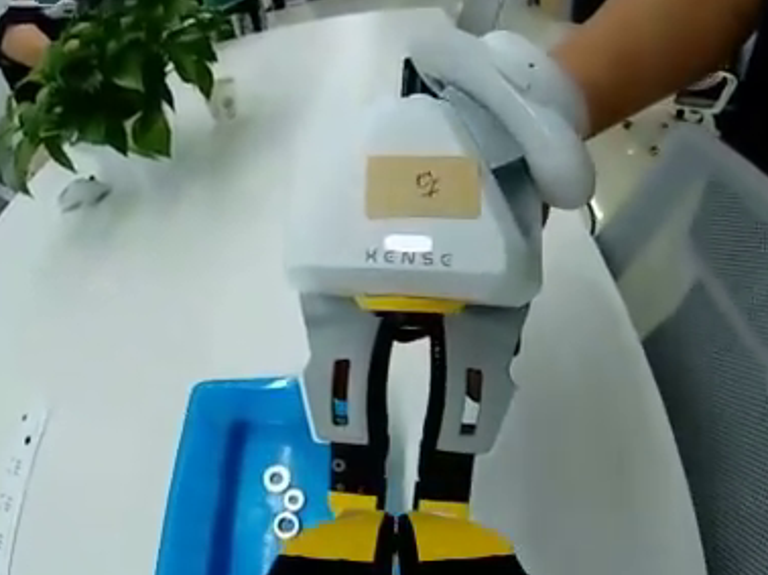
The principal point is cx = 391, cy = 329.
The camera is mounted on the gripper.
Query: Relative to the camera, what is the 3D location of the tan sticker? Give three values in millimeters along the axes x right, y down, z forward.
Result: 4, -29, 90
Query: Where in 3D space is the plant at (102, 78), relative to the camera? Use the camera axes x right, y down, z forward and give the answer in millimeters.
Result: -360, -300, 380
